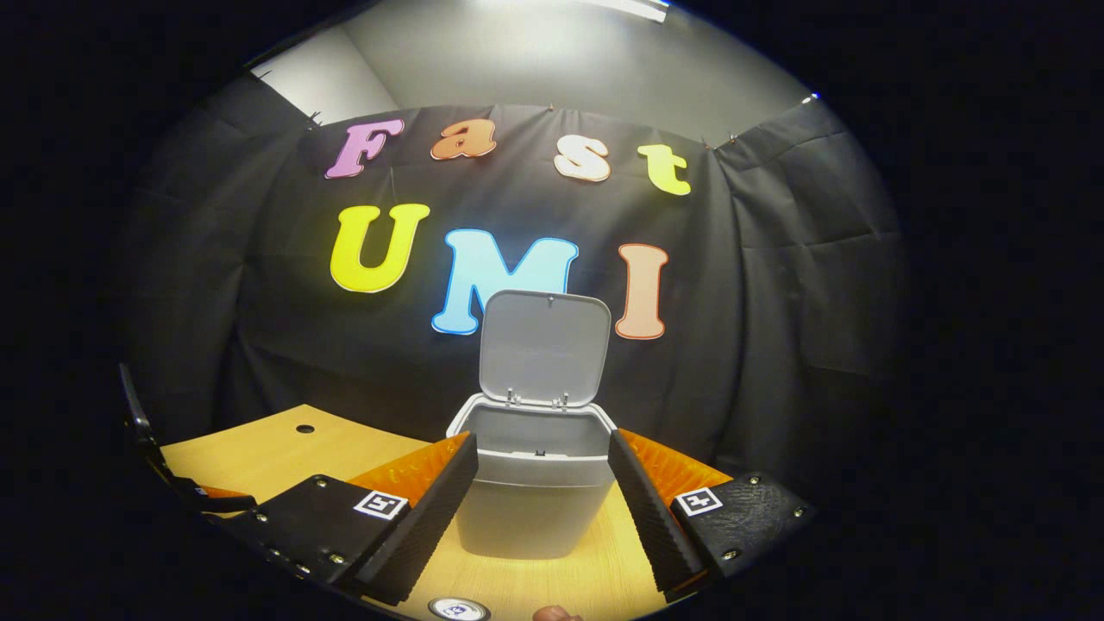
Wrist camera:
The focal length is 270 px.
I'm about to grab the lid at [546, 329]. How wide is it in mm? 194 millimeters
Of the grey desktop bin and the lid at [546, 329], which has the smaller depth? the grey desktop bin
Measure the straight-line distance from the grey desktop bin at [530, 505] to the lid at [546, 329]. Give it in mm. 276 millimeters
